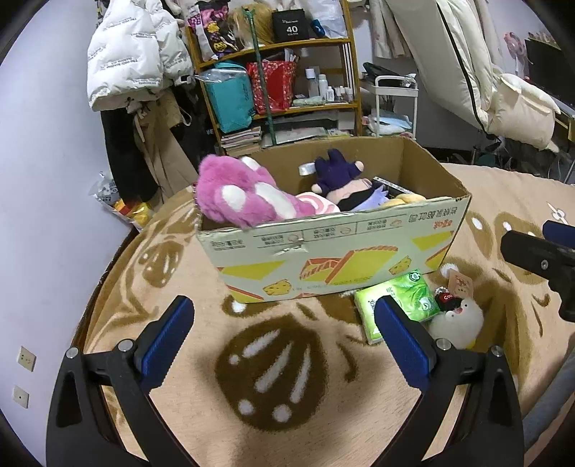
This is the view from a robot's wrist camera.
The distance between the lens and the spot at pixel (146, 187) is 859 millimetres.
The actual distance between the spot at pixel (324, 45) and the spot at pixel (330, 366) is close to 1301 millimetres.
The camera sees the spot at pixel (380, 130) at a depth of 796 millimetres.
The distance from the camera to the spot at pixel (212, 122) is 887 millimetres.
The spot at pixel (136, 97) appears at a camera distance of 572 millimetres.
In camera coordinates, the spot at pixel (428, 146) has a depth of 1188 millimetres.
